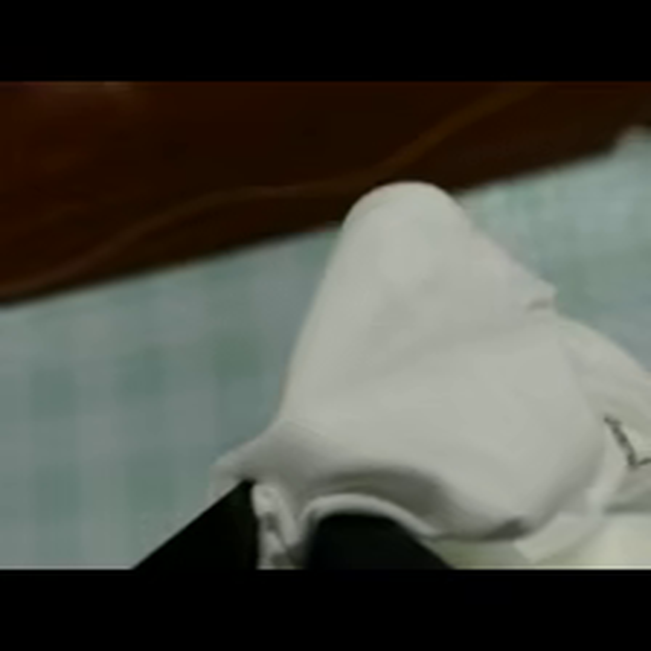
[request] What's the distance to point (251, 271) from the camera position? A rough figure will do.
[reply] ~20 inches
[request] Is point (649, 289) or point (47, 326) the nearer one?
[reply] point (649, 289)
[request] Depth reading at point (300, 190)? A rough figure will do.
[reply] ~20 inches
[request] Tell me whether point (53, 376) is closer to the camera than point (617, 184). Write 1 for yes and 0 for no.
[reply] 0
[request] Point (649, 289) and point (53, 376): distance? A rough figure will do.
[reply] ~17 inches
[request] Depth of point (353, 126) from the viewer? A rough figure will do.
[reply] ~20 inches
